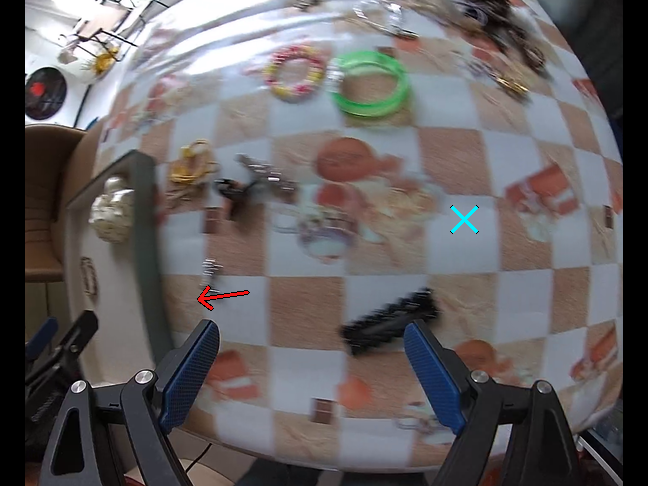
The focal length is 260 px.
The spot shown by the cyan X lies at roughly 189mm from the camera.
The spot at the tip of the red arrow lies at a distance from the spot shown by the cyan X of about 249mm.
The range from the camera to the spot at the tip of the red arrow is 226mm.
